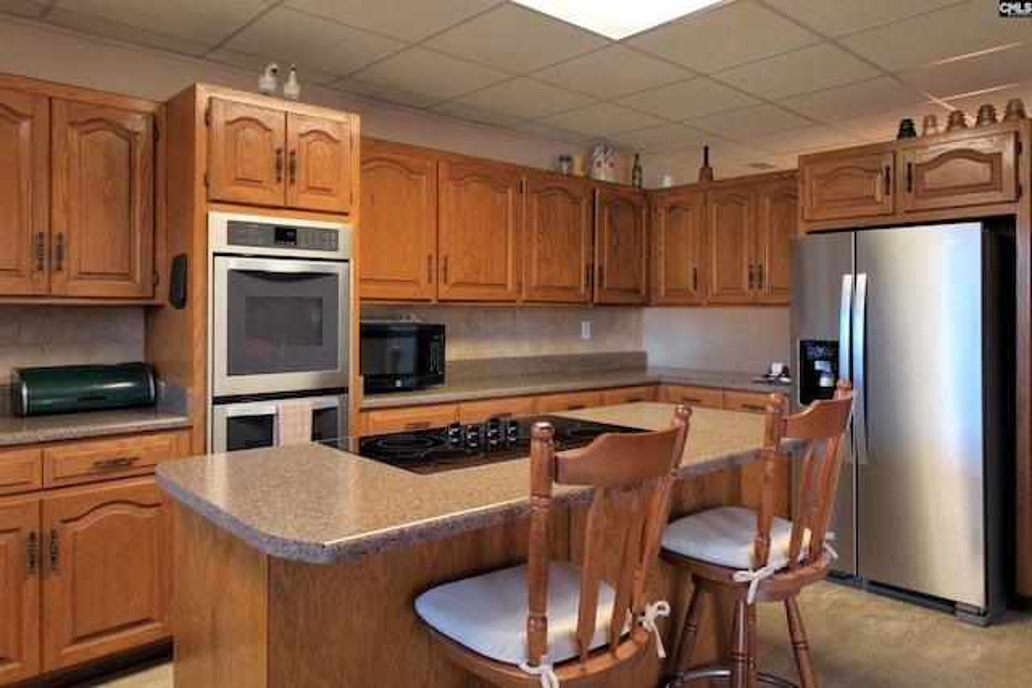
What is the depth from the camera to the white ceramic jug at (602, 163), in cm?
465.6
